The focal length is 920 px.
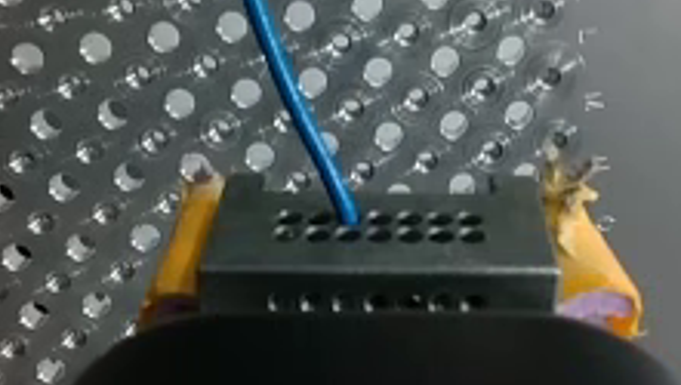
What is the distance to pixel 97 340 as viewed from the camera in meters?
0.34

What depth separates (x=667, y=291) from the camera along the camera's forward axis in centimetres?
32.7

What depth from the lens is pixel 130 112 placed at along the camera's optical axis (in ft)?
1.02

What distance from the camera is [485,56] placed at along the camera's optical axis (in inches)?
11.92

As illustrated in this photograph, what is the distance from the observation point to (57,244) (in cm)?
32.5

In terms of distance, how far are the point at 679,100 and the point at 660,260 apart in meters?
0.06

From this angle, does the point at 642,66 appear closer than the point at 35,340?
Yes

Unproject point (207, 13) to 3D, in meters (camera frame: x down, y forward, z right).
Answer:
(-0.058, 0.301, -0.043)

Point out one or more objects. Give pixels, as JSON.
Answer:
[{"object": "black connector", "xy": [374, 251]}, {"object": "blue cable", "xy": [257, 13]}]

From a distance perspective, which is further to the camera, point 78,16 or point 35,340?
point 35,340

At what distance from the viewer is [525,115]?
0.31 m

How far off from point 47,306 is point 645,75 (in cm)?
22.0

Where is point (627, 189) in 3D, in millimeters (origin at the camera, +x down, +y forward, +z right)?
(-1, 316, 99)

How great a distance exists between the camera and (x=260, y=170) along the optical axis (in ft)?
1.04

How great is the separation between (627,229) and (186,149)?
0.507 feet

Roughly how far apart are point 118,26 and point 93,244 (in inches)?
3.05

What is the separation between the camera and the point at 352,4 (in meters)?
0.30
